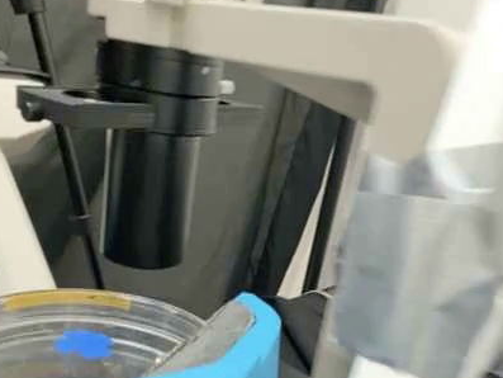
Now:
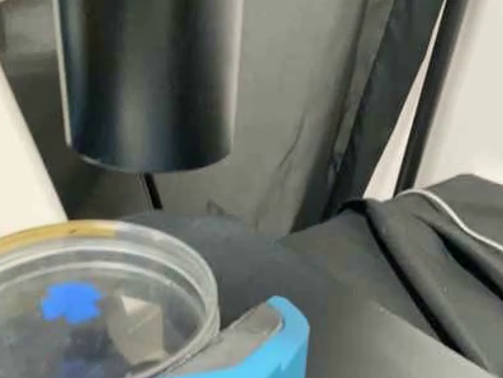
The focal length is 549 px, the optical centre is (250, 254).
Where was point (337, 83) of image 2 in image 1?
[253, 204]
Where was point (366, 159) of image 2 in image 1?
[278, 265]
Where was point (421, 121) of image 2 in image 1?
[320, 236]
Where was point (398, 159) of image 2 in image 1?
[303, 267]
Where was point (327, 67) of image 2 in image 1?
[244, 192]
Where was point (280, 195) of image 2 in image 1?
[205, 295]
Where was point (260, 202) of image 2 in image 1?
[187, 300]
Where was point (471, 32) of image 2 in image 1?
[354, 171]
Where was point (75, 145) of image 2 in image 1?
[109, 255]
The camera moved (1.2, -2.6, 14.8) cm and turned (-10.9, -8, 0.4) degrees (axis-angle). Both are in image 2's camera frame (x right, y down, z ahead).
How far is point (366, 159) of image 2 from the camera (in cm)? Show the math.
Match in image 1: (278, 265)
Lens distortion: small
Without the rotation = (278, 265) rotated by (10.9, 8, -0.4) degrees = (357, 158)
Parallax in x = 357 - 366 = -9 px, too small to triangulate
Depth ≈ 101.3 cm
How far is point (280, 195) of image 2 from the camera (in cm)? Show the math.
Match in image 1: (205, 295)
Lens distortion: small
Without the rotation = (205, 295) rotated by (10.9, 8, -0.4) degrees = (282, 190)
Parallax in y = 190 - 195 = -5 px, too small to triangulate
Depth ≈ 100.9 cm
